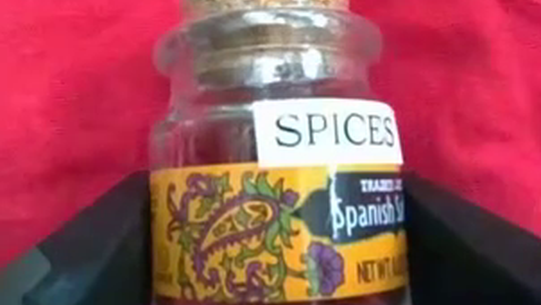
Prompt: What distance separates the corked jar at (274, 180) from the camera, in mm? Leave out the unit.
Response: 81

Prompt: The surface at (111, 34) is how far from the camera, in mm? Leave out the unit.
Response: 113

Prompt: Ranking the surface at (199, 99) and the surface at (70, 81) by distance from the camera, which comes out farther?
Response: surface at (70, 81)

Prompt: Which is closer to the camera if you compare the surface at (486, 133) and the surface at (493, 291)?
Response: surface at (493, 291)

